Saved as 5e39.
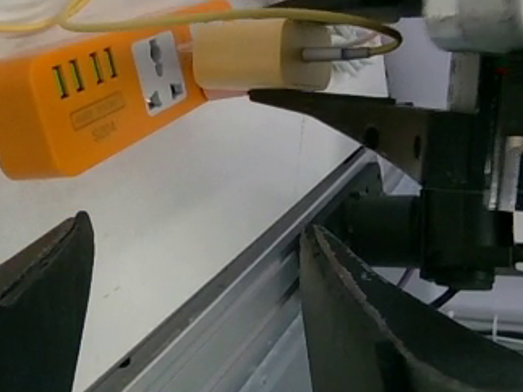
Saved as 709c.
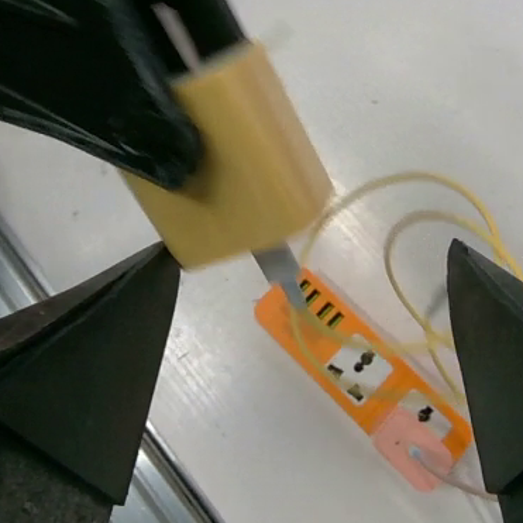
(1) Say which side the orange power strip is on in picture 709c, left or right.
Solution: Right
